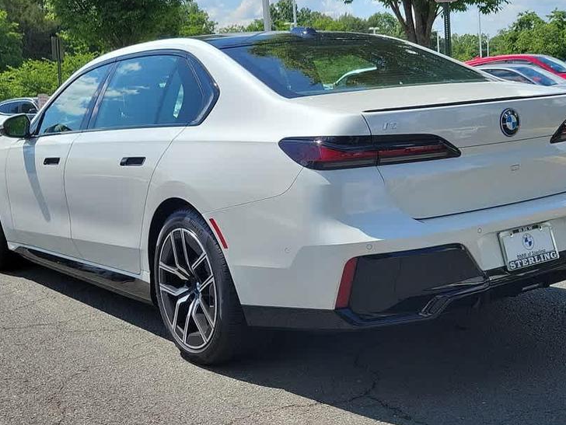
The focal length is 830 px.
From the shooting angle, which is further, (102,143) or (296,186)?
(102,143)

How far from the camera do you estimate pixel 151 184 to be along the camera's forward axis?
4109mm

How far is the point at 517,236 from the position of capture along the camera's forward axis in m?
3.45

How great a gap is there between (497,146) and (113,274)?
2256 mm

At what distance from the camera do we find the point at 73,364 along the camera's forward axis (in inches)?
165

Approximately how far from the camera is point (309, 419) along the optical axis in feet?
10.9

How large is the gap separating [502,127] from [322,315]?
1110mm

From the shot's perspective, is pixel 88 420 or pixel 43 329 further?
pixel 43 329

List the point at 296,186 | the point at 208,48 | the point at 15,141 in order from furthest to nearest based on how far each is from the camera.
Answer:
the point at 15,141 → the point at 208,48 → the point at 296,186

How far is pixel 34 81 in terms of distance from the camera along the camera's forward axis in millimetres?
48218

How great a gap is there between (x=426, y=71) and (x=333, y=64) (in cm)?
53

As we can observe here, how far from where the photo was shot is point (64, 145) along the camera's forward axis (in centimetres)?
507

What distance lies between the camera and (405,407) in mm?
3367

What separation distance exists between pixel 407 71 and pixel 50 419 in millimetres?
2366

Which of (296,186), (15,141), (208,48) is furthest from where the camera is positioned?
(15,141)

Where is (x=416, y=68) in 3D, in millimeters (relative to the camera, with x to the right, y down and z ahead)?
(699, -754, 4318)

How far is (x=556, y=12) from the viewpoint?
70.3 m

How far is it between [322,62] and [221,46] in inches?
20.9

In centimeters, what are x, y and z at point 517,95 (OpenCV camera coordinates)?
(104, -52, 365)

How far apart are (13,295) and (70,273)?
2.46 ft

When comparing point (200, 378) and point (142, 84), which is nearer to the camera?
point (200, 378)

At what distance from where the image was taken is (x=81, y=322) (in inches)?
196

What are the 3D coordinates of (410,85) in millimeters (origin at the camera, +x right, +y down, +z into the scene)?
(611, -613, 3965)
